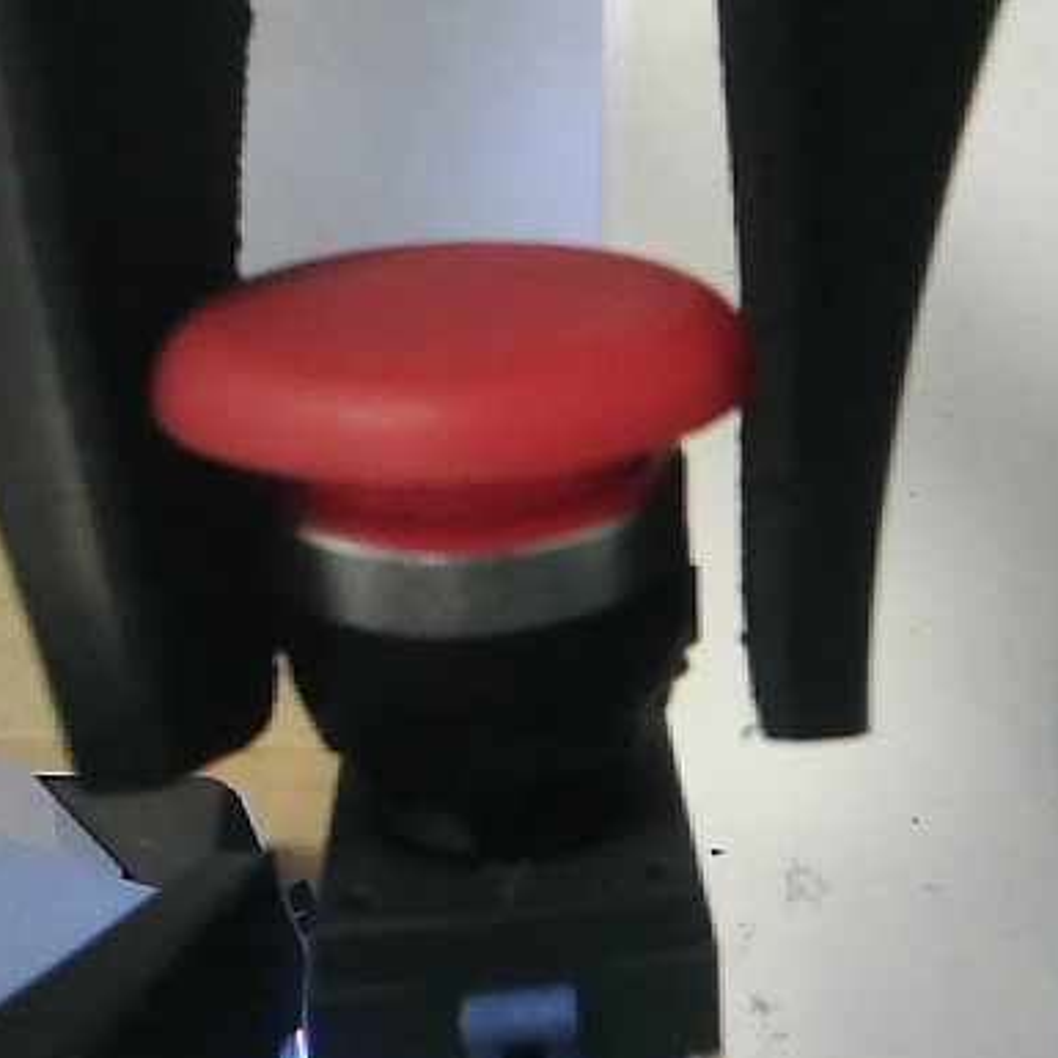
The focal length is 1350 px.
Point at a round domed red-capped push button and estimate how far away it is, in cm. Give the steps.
Pixel: (454, 397)
Opposite edges: (155, 395), (737, 395)
Span in pixels = 737 - 155 = 582 px
Physical span ~ 3.5 cm
Depth = focal length * physical span / span in pixels = 1350 * 3.5 / 582 = 8.1 cm
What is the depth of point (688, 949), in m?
0.094
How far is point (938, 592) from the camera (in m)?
0.394
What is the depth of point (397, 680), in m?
0.086
